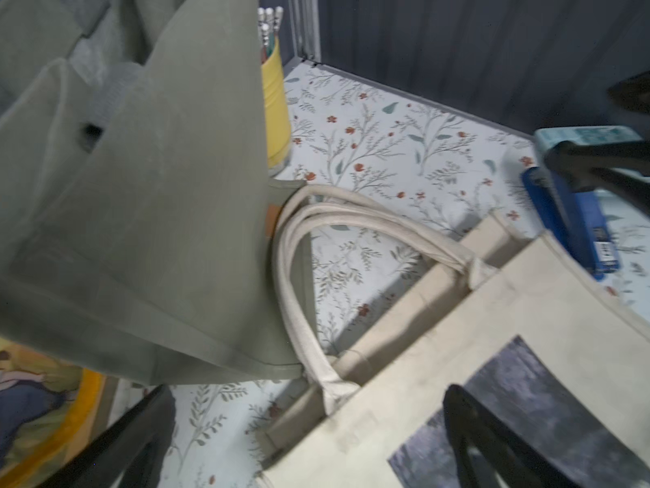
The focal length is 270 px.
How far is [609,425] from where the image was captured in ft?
0.795

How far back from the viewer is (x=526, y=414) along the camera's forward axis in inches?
9.78

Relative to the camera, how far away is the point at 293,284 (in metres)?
0.334

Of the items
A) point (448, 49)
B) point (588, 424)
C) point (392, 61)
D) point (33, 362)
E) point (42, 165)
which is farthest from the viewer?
point (392, 61)

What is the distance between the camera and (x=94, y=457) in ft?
0.197

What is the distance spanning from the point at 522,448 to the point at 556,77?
51.1 cm

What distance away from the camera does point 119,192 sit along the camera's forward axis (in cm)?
9.0

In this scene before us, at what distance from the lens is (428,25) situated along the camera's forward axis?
43.9 centimetres

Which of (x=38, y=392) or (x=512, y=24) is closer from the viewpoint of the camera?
(x=38, y=392)

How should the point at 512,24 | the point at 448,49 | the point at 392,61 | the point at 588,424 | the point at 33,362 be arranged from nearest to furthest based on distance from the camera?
the point at 33,362 → the point at 588,424 → the point at 512,24 → the point at 448,49 → the point at 392,61

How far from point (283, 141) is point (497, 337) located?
1.060 ft

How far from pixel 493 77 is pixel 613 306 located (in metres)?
0.342

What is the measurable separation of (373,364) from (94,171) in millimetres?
256

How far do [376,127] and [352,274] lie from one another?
0.791 ft

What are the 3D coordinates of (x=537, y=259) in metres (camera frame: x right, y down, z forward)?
(0.213, 0.015, 0.291)

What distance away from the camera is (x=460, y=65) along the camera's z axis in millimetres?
458

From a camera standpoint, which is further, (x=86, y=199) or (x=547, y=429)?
(x=547, y=429)

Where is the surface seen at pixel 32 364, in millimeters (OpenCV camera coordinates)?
(-245, 94, 213)

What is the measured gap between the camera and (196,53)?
4.58 inches

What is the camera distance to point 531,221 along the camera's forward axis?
1.199 ft

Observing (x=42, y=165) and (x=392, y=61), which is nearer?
(x=42, y=165)

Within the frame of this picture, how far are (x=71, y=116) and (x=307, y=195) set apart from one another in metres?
0.298

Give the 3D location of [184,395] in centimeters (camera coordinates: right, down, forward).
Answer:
(-15.3, 15.4, 28.7)
